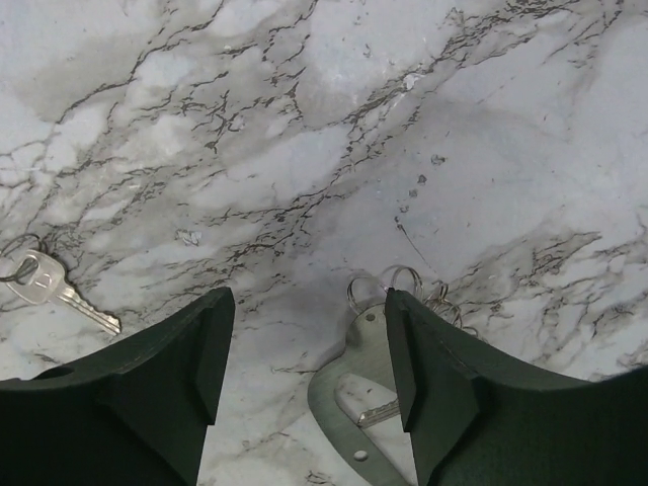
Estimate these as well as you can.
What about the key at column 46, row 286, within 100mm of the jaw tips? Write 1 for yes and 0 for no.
0
